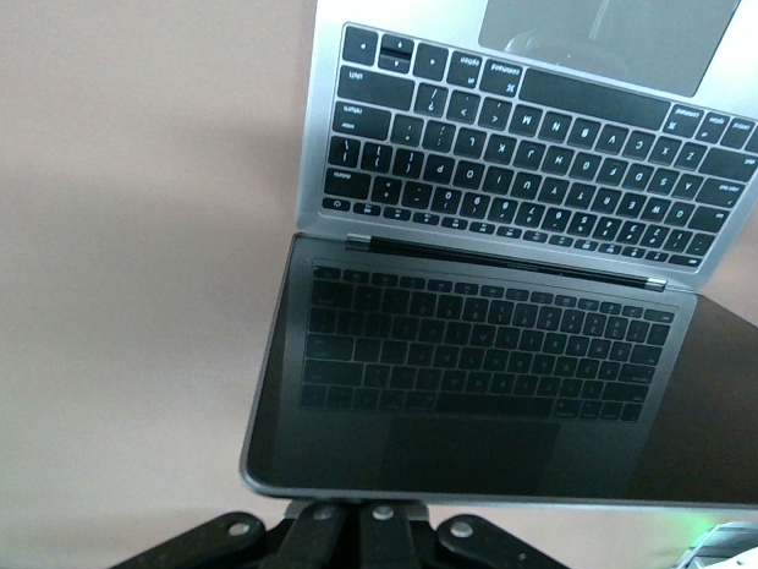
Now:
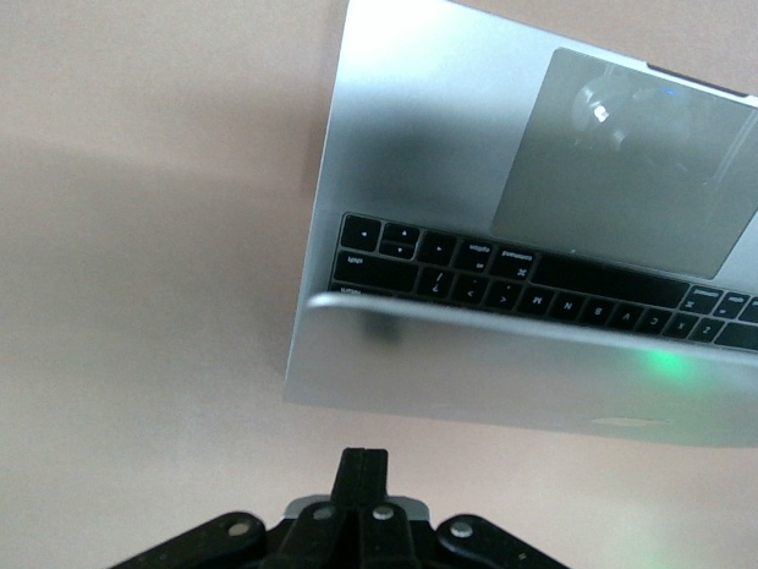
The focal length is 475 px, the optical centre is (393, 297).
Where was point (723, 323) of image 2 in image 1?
[705, 148]
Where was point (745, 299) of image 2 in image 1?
[725, 120]
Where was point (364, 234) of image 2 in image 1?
[363, 46]
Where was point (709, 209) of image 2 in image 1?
[686, 17]
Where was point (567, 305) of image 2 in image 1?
[555, 125]
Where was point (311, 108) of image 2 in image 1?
out of view
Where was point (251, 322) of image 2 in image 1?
[262, 149]
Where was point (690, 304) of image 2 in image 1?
[672, 125]
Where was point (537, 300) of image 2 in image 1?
[526, 120]
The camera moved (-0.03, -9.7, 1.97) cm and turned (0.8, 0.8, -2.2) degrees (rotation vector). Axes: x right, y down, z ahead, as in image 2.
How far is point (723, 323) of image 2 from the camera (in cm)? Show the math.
Same point in image 1: (705, 148)
Lens distortion: small
Without the rotation = (705, 148) rotated by (-0.8, -0.8, 2.2) degrees = (700, 168)
Disparity in y = 168 − 323 = -155 px
Pixels from centre = 168 − 297 = -129 px
Depth = (focal length × move down − pixels from centre × move ahead) ÷ disparity = (475 × (-9.7) − (-129) × 1.97) ÷ (-155) = (-4607.5 − (-254.13)) ÷ (-155) = -4353.37 ÷ (-155) = 28.1 cm
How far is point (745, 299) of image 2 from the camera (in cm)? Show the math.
Same point in image 1: (725, 120)
Lens distortion: small
Without the rotation = (725, 120) rotated by (-0.8, -0.8, 2.2) degrees = (720, 142)
Disparity in y = 142 − 299 = -157 px
Pixels from centre = 142 − 297 = -155 px
Depth = (focal length × move down − pixels from centre × move ahead) ÷ disparity = (475 × (-9.7) − (-155) × 1.97) ÷ (-157) = (-4607.5 − (-305.35)) ÷ (-157) = -4302.15 ÷ (-157) = 27.4 cm
